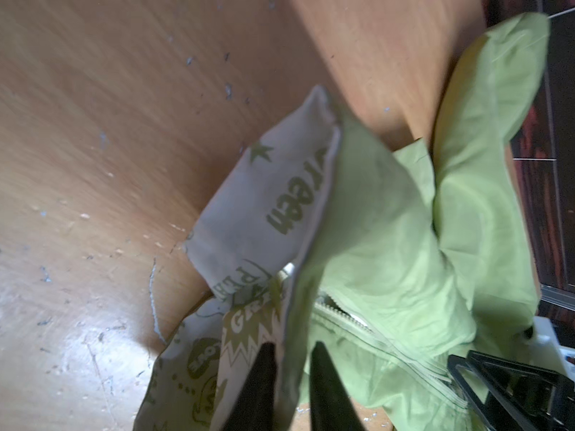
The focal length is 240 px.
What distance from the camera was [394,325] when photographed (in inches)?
8.23

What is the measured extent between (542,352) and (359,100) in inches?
13.51

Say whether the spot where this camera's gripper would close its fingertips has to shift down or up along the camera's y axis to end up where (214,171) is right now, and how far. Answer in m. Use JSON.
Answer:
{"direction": "up", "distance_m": 0.079}

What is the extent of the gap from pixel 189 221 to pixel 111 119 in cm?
6.4

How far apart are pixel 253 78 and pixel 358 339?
21.7cm

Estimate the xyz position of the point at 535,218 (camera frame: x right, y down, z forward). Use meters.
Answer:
(0.543, 0.007, 0.519)

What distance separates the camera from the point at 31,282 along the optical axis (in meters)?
0.120

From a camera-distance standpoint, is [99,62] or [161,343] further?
[161,343]

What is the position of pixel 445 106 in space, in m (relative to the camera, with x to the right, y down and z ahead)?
(0.169, -0.109, 0.258)

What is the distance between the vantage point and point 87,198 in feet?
0.416

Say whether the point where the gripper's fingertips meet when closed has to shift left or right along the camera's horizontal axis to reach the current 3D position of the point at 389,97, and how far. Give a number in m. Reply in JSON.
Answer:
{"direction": "right", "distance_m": 0.095}

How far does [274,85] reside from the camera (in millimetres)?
169

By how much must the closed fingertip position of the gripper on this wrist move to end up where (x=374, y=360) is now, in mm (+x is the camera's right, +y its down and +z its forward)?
(85, 81, 141)

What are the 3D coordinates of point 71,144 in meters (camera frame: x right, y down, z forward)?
(-0.105, -0.032, 0.121)

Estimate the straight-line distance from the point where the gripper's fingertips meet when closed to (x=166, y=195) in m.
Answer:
0.109

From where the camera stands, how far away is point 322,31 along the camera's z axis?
182mm

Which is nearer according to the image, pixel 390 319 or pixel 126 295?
pixel 126 295

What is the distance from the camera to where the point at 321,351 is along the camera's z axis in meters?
0.085

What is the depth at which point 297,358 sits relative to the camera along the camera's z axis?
7.5 centimetres

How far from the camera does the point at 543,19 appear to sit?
23.8 centimetres

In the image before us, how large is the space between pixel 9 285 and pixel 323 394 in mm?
151

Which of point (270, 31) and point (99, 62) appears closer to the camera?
point (99, 62)

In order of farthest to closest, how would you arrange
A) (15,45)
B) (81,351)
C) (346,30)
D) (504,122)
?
(504,122)
(346,30)
(81,351)
(15,45)

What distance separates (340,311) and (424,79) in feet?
0.771

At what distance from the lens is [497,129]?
234 mm

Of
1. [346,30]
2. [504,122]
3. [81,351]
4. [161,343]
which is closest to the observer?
[81,351]

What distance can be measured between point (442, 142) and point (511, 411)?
0.881 ft
